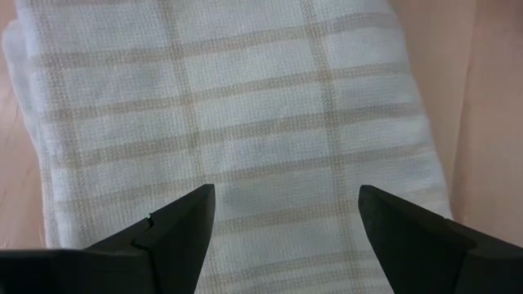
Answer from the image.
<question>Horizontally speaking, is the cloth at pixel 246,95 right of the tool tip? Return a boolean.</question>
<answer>false</answer>
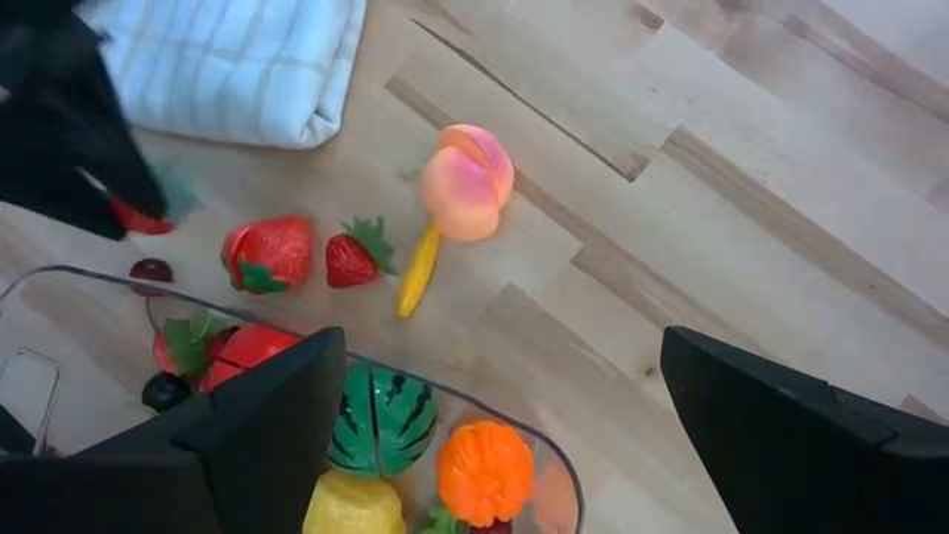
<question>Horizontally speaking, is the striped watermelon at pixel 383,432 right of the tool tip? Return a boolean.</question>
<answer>false</answer>
